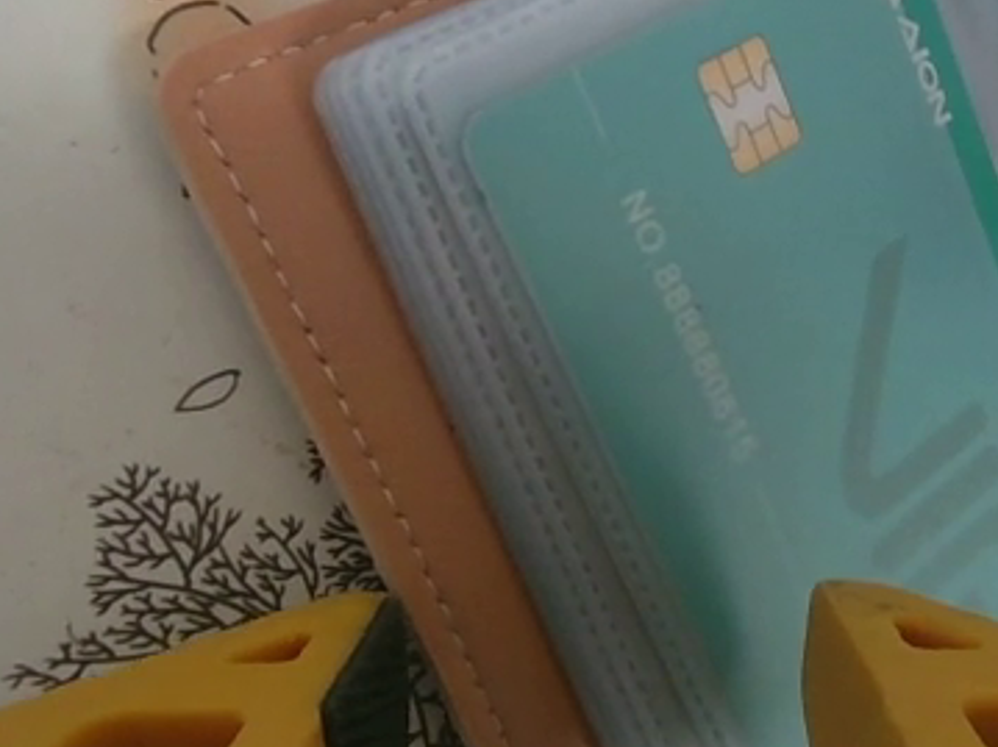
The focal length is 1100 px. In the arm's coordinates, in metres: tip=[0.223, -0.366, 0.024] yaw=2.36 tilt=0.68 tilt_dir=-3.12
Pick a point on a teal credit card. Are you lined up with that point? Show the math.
Teal credit card: at (815, 317)
Going straight down, the gripper lands at: (576, 625)
Offset right in the image ~ 0.025 m
Offset up in the image ~ 0.027 m
Image right, in the arm's axes = (cos(yaw), sin(yaw)) = (cos(2.36), sin(2.36)) = (-0.710, 0.704)
Image up, in the arm's axes = (-sin(yaw), cos(yaw)) = (-0.704, -0.710)
Move = offset right * image right + offset up * image up = 0.025 * (-0.710, 0.704) + 0.027 * (-0.704, -0.710) = (-0.037, -0.002) m
New position = tip + move = (0.223, -0.366) + (-0.037, -0.002) = (0.186, -0.368) m
Length of the move = sqrt((-0.037)**2 + (-0.002)**2) = 0.037 m
Lined up (within 0.02 m)? 0.037 >= 0.02, so no
